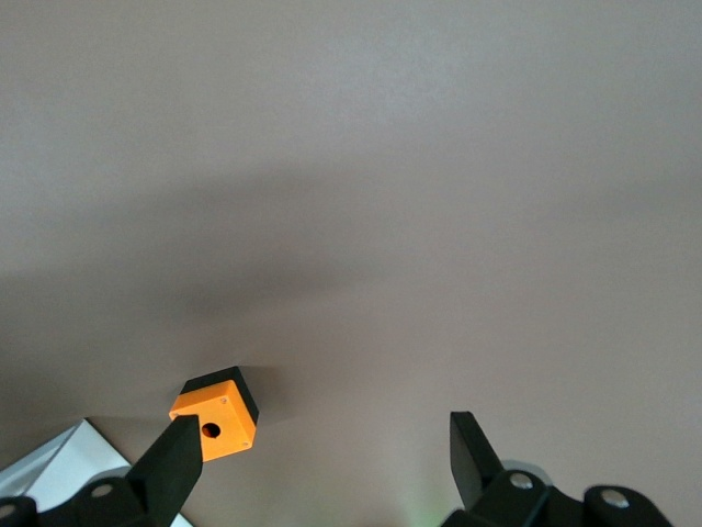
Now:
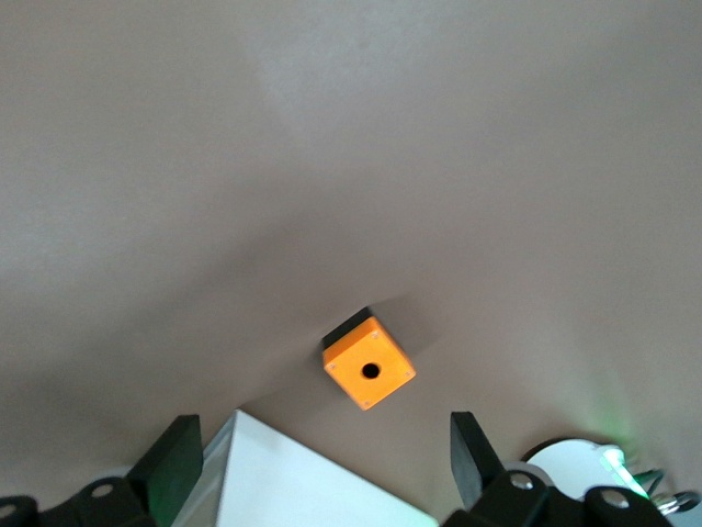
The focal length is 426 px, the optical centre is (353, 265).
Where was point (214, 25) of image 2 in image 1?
[168, 82]
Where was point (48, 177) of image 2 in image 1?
out of view
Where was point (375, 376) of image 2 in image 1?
[214, 436]
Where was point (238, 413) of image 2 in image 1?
[83, 424]
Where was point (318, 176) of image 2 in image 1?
[225, 239]
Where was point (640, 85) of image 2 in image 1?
[536, 258]
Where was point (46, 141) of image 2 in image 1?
out of view
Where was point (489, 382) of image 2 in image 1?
[333, 470]
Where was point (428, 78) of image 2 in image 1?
[349, 190]
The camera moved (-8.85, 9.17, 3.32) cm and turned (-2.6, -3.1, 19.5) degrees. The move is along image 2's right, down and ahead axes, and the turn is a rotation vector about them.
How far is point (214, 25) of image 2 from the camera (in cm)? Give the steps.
Match in image 1: (168, 82)
Lens distortion: small
With the camera's turn undone = (168, 82) rotated by (2.6, 3.1, -19.5) degrees = (139, 132)
Parallax in y = 132 - 25 = 107 px
Pixels from centre = 132 - 265 = -133 px
Depth = (focal length * move down - pixels from centre * move ahead) / parallax = (426 * 9.17 - (-133) * 3.32) / 107 = (3906.42 - (-441.56)) / 107 = 4347.98 / 107 = 40.6 cm
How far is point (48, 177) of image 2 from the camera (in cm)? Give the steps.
Match in image 1: out of view, so can't triangulate
Depth by eye ~ 42.4 cm
